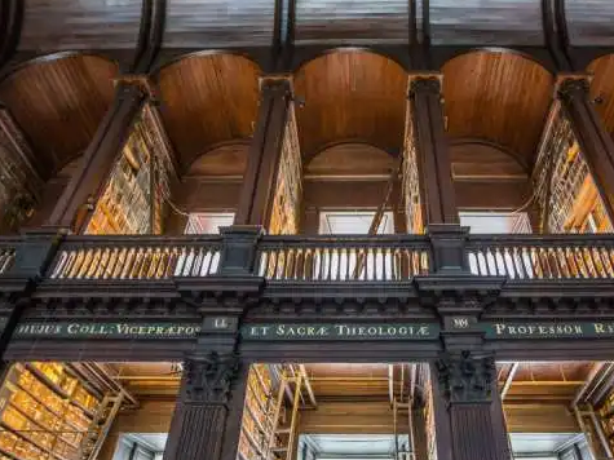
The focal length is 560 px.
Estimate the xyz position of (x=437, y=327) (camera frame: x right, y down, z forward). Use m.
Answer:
(1.53, 1.14, 6.37)

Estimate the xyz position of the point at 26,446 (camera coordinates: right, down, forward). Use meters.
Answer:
(-3.38, 2.63, 7.09)

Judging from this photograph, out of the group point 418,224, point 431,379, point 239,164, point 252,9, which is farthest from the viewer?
point 239,164

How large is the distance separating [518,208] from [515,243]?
12.3 feet

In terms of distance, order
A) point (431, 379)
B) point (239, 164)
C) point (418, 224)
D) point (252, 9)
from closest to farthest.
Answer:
1. point (431, 379)
2. point (418, 224)
3. point (252, 9)
4. point (239, 164)

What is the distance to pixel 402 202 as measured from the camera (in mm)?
10676

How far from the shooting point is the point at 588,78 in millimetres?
8775

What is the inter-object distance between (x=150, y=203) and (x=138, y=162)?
84 centimetres

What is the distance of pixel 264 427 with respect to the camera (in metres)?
7.09

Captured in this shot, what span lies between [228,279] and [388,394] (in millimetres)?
3629

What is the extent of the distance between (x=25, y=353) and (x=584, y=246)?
6952mm

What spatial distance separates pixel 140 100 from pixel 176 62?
1.00 metres

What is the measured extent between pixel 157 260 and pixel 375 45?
17.4 ft

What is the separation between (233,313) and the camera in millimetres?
6576

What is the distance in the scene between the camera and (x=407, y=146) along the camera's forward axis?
9.41 metres

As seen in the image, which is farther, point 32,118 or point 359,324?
point 32,118

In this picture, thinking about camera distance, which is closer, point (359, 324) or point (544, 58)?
point (359, 324)

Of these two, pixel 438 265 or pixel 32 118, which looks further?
pixel 32 118

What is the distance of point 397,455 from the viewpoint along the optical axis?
301 inches

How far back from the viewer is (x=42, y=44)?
10.2 meters

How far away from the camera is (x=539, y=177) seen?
1036 cm

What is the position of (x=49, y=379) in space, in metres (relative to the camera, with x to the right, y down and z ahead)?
(-3.27, 1.92, 7.47)

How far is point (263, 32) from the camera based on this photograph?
390 inches
